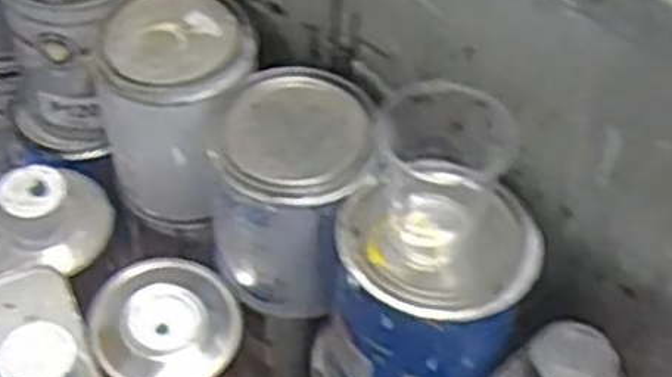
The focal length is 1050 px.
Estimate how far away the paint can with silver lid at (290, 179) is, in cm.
68.1
